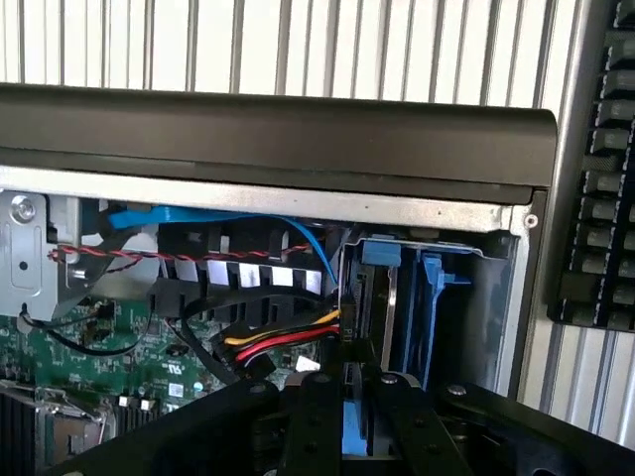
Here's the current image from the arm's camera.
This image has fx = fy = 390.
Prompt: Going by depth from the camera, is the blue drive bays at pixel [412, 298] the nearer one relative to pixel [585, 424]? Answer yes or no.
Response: yes

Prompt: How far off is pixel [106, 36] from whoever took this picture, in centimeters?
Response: around 34.1 centimeters

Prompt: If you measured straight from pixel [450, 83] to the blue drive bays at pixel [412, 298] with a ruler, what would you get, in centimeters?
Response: around 19.4 centimeters

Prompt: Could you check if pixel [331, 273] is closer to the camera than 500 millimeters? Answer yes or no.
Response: yes

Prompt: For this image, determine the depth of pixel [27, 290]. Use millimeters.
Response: around 259 millimeters

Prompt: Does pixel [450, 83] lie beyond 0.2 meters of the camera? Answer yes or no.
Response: yes

